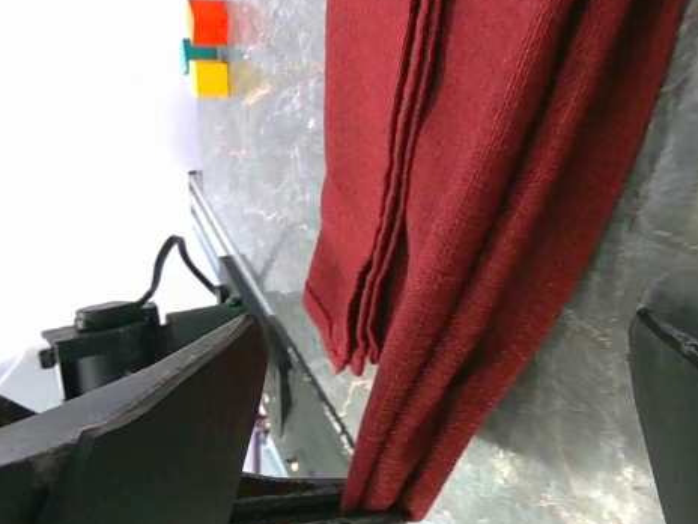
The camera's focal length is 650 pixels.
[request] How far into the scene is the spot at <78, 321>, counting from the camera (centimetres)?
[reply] Roughly 50.0cm.
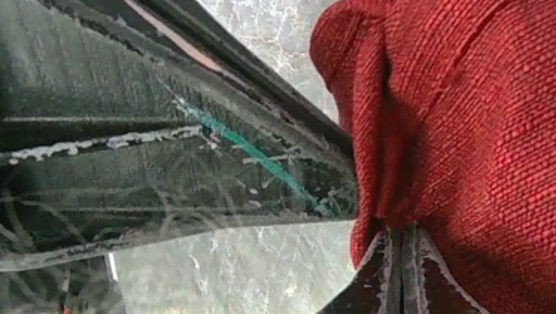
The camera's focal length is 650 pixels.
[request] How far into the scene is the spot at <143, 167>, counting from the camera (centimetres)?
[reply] Roughly 13.7cm.
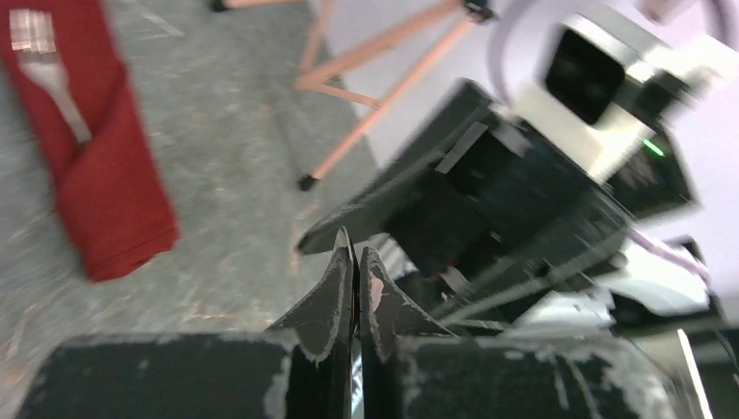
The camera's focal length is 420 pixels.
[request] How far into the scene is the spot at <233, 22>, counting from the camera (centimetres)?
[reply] Roughly 54.5cm.
